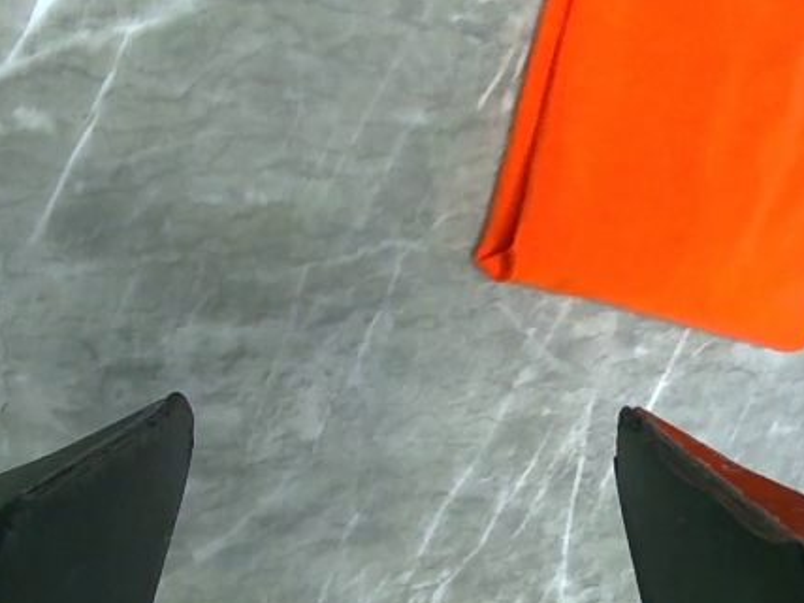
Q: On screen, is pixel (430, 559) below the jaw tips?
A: Yep
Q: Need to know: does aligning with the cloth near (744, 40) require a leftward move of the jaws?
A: Nope
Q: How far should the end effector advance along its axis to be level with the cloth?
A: About 19.2cm
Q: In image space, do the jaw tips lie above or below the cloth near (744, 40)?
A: Below
